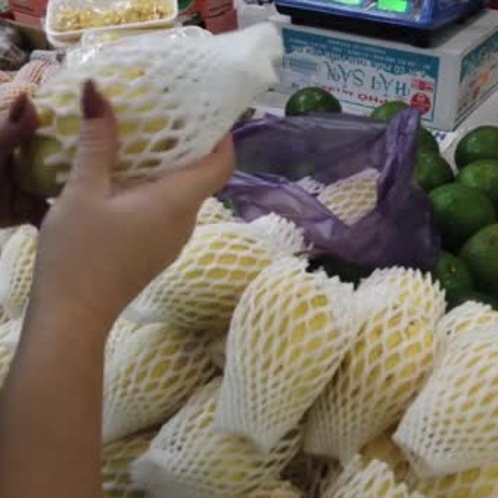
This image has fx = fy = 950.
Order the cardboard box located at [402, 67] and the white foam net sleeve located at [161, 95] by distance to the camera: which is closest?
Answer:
the white foam net sleeve
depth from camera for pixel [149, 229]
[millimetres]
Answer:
591 mm
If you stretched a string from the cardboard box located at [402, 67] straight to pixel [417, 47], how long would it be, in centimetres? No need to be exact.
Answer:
4 cm
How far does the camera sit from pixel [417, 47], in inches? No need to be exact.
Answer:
54 in
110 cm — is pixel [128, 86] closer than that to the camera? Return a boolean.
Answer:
true
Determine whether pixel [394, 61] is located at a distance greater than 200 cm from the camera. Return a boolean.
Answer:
false
